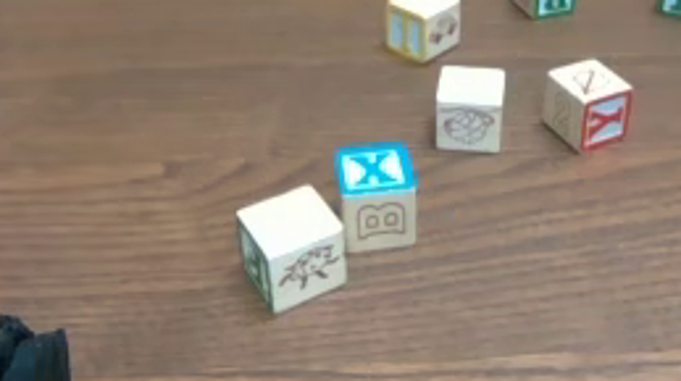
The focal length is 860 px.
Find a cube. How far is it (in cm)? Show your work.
Position in the image: (287, 224)
Opposite edges: (274, 199), (312, 294)
Apparent span = sqrt((312 - 274)**2 + (294 - 199)**2) = 102 px
Real span ~ 3.8 cm
Depth = focal length * real span / apparent span = 860 * 3.8 / 102 = 32.0 cm
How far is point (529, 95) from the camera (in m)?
0.453
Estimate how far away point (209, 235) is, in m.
0.353
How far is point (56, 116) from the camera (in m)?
0.424
